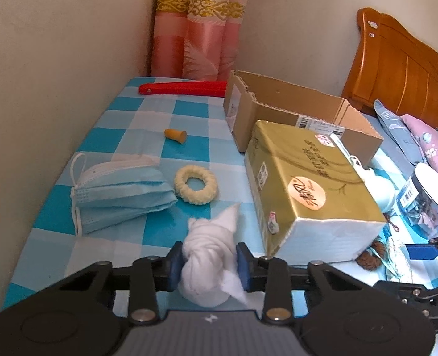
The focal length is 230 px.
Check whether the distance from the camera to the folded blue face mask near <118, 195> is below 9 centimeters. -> no
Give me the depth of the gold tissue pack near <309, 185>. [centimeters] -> Maybe 15.6 centimeters.
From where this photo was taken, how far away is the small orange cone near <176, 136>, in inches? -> Roughly 10.6 inches.
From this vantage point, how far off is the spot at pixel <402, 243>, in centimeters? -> The spot at pixel <402, 243> sits about 17.4 centimeters away.
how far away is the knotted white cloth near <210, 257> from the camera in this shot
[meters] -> I'd say 0.114 meters.
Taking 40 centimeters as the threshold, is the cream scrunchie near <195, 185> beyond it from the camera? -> no
